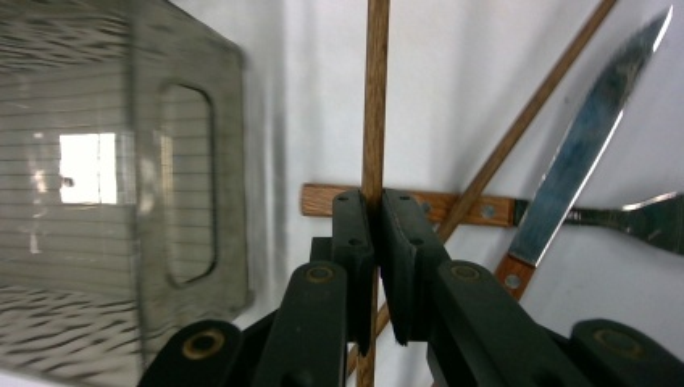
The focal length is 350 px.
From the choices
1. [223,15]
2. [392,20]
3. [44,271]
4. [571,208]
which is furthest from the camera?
[44,271]

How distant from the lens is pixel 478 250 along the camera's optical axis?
0.530ft

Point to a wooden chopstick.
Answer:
(373, 97)

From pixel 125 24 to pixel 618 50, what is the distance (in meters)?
0.19

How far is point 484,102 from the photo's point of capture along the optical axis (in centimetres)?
15.7

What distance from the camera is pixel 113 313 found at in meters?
0.20

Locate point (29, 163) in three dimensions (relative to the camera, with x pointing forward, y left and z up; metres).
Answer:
(0.242, 0.217, 0.021)

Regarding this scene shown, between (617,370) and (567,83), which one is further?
(567,83)

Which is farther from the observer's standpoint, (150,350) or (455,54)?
(455,54)

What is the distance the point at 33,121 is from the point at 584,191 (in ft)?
1.09

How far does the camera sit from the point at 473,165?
0.526ft

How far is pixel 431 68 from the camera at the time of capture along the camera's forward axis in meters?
0.16

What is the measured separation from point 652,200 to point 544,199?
4.1 centimetres

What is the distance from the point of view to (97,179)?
22.5 centimetres

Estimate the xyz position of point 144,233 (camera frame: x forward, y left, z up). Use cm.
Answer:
(12.5, 7.1, -1.4)

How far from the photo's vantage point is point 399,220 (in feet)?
0.29

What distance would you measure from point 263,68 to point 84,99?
5.09 inches

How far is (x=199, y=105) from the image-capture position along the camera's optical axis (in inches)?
6.04
